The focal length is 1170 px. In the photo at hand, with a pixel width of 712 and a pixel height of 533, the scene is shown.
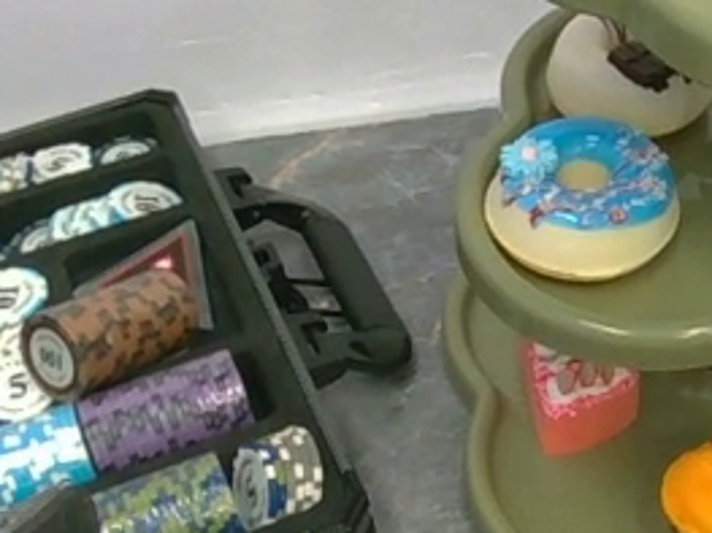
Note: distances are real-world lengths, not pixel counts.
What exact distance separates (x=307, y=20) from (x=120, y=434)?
32.5 cm

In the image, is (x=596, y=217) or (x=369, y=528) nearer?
(x=596, y=217)

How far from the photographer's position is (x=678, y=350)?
0.389 m

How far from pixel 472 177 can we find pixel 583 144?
4.6 centimetres

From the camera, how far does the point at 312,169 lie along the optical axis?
704 mm

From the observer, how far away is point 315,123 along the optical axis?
0.740 m

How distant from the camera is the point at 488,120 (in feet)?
2.353

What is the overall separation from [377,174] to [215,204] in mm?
123

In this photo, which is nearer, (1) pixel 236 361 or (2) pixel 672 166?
(2) pixel 672 166

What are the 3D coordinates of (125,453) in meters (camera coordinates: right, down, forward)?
(-0.094, 0.077, 0.486)

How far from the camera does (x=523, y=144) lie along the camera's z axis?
0.424 metres

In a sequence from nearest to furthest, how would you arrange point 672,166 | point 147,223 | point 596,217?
point 596,217 → point 672,166 → point 147,223

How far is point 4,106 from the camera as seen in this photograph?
0.748m

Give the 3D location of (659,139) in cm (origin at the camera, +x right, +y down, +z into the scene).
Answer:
(11.9, -4.9, 45.5)

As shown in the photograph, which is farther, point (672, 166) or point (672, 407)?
point (672, 407)

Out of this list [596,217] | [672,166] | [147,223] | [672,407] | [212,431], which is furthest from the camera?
[147,223]

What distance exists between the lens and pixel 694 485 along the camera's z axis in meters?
0.471

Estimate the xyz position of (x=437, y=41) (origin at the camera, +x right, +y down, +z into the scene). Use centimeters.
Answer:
(5.1, -13.7, 73.1)

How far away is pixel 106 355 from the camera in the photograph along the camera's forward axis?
0.503m

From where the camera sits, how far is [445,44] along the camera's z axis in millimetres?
733

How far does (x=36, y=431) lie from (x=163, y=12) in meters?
0.312

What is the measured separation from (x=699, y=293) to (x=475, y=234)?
8.3cm

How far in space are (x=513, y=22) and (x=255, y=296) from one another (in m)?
0.276
